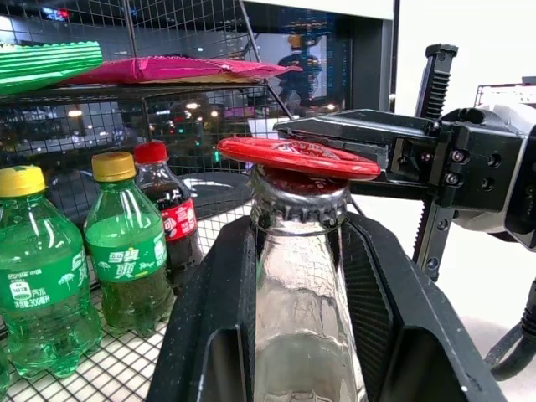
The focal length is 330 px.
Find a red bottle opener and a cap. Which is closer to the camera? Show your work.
Red bottle opener: at (283, 157), depth ~ 8.6 cm
Cap: at (19, 180), depth ~ 21.5 cm
Depths: 8.6 < 21.5
Closer to the camera: red bottle opener
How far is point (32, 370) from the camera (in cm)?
24.0
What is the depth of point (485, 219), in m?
0.147
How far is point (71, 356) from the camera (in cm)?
25.4
